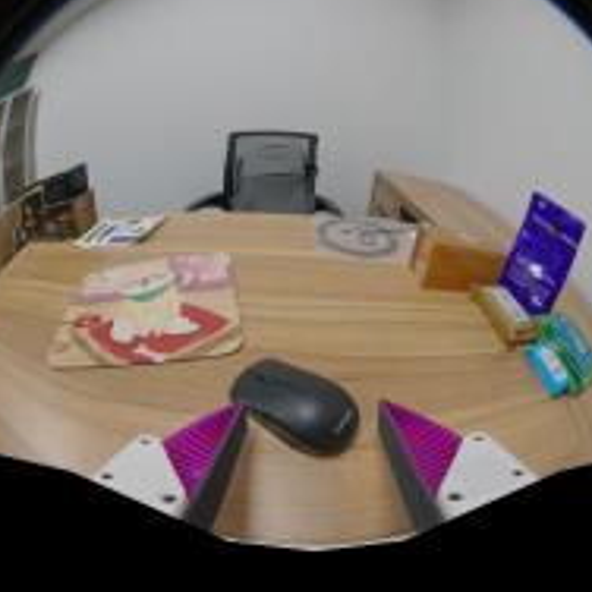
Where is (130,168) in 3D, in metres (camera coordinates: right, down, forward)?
(-1.161, -0.879, 1.494)

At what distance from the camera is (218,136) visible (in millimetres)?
1427

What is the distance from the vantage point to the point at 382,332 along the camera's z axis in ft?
0.996

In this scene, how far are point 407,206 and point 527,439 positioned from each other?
0.800 meters

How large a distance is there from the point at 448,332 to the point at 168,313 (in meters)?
0.346

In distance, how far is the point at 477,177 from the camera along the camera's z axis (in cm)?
102.7

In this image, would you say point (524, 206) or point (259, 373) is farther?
point (524, 206)

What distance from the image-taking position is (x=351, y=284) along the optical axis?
37.7 centimetres

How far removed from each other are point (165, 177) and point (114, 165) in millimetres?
464

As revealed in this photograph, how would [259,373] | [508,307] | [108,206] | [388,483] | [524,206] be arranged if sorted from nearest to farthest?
[388,483]
[259,373]
[508,307]
[524,206]
[108,206]

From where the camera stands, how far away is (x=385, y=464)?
0.180m

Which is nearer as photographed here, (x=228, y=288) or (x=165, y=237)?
(x=228, y=288)

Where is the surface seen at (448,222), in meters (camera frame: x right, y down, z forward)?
(0.418, -0.208, 0.660)

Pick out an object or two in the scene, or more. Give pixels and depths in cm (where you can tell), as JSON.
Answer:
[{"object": "black computer mouse", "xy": [294, 404], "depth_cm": 19.4}, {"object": "office chair", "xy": [275, 171], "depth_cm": 106.3}, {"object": "pictured mouse mat", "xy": [146, 310], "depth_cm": 30.7}, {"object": "purple package", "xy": [540, 256], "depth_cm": 31.1}, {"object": "cardboard box", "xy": [451, 234], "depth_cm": 36.8}, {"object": "coiled cable", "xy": [366, 237]}]

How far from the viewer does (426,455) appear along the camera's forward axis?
0.092 metres

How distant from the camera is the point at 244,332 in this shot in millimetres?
294

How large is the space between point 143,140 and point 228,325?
179.5 cm

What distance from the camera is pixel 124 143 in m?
1.376
